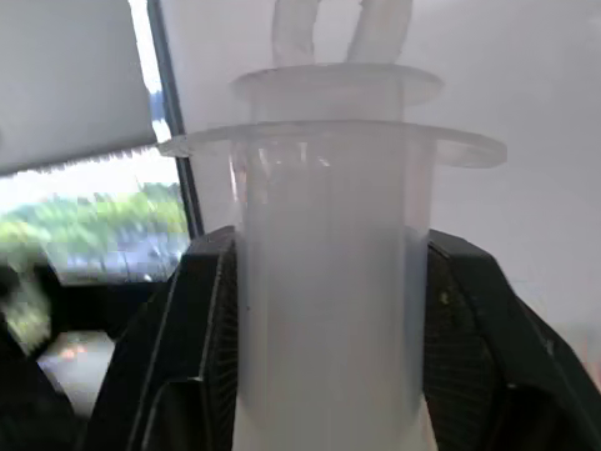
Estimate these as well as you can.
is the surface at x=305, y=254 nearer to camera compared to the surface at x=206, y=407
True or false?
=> False
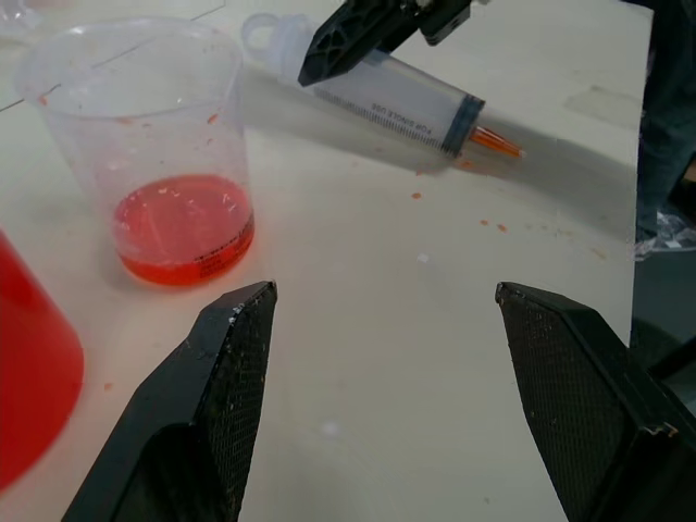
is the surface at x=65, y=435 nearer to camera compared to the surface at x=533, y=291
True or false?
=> False
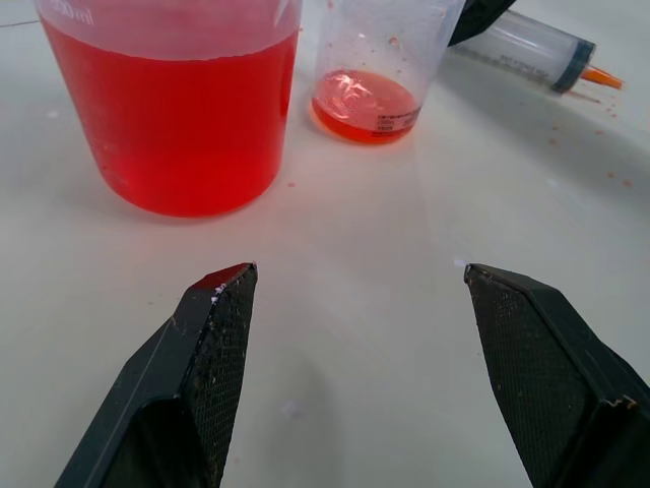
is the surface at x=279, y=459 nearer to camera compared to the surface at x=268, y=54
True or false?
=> True
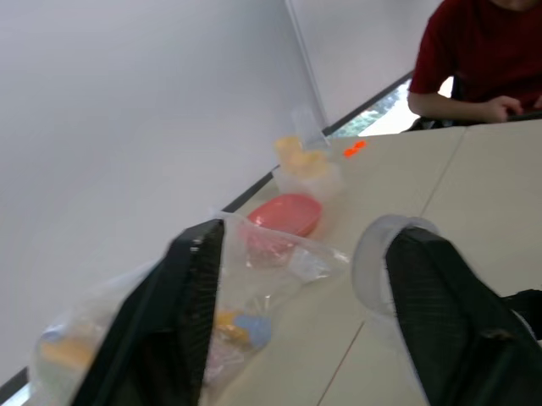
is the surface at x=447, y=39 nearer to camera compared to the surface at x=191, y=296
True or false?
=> False
